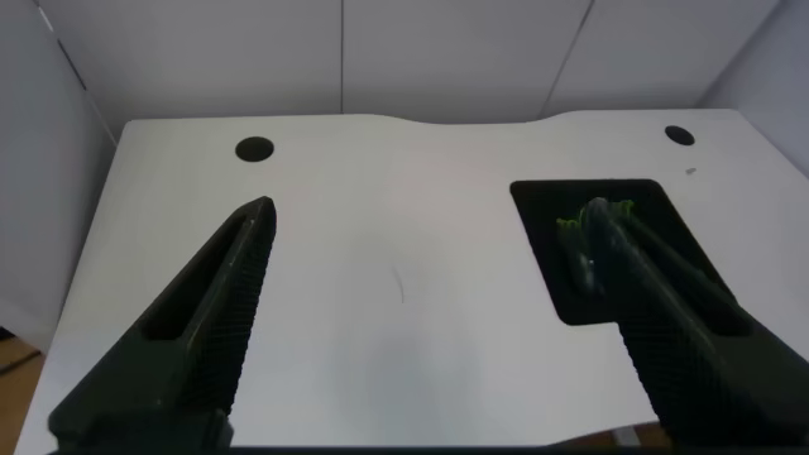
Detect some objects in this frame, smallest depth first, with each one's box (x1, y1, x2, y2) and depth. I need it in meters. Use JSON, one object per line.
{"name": "dark green object", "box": [49, 197, 276, 450], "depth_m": 0.066}
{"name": "dark green object", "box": [580, 198, 809, 446], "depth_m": 0.070}
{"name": "black mouse pad", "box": [511, 179, 731, 326], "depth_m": 0.637}

